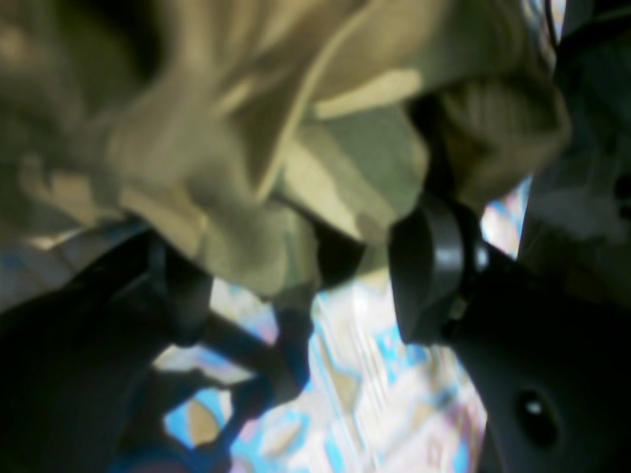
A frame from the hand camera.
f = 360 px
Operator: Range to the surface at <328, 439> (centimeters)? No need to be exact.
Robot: Around 13 centimeters.
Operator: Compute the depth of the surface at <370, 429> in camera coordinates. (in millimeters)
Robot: Roughly 144 millimeters.
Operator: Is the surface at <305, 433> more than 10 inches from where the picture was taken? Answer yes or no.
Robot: No
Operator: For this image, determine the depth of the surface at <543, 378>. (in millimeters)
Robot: Its depth is about 60 millimeters.
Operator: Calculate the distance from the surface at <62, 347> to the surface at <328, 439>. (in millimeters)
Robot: 106 millimeters or so.
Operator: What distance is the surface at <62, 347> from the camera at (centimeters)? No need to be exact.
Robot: About 6 centimeters from the camera.
